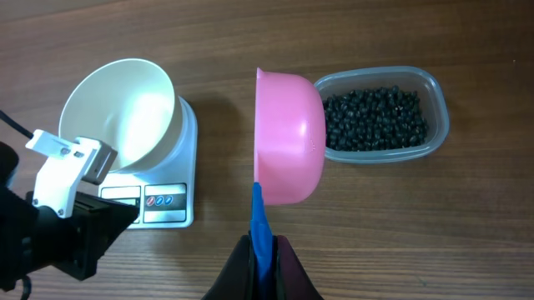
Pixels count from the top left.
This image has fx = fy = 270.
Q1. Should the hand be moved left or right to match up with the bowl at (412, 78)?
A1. right

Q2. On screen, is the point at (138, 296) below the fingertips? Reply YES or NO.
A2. YES

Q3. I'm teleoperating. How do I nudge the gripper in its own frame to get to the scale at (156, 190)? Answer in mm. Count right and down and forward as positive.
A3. [-160, 147, 262]

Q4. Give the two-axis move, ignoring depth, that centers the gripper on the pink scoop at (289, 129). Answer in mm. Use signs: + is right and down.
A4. [11, -32]

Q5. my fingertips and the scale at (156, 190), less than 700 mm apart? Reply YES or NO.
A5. YES

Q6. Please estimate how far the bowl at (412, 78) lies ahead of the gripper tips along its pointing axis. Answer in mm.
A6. 274

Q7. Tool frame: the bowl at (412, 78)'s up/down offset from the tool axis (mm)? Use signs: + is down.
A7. -12

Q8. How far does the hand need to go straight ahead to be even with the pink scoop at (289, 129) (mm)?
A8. 33

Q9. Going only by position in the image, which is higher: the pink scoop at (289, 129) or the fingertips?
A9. the pink scoop at (289, 129)

